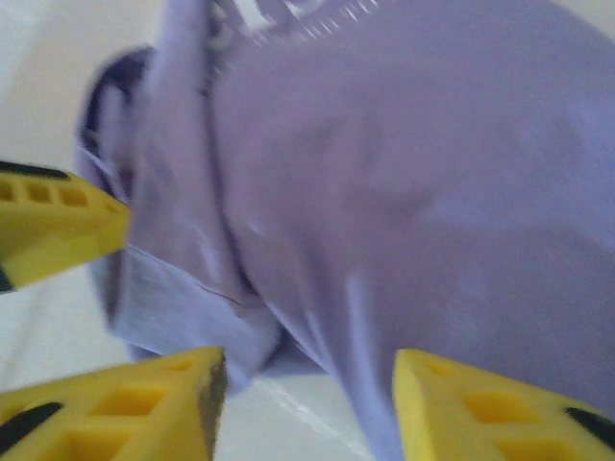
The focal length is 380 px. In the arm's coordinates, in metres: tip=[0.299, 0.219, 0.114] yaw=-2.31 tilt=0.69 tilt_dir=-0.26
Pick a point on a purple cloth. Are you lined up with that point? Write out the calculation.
Purple cloth: at (357, 181)
Where the gripper would land if lowered straight down: (355, 339)
Error right in the image ~ 0.001 m
Error up in the image ~ 0.059 m
Image right, in the arm's axes = (cos(yaw), sin(yaw)) = (cos(-2.31), sin(-2.31)) = (-0.674, -0.739)
Image up, in the arm's axes = (-sin(yaw), cos(yaw)) = (0.739, -0.674)
Move = error right * image right + error up * image up = 0.001 * (-0.674, -0.739) + 0.059 * (0.739, -0.674) = (0.043, -0.041) m
Goal = tip + move = (0.299, 0.219) + (0.043, -0.041) = (0.342, 0.178) m
Length of the move = sqrt(0.043**2 + (-0.041)**2) = 0.059 m
Lined up (within 0.02 m)? 0.059 >= 0.02, so no
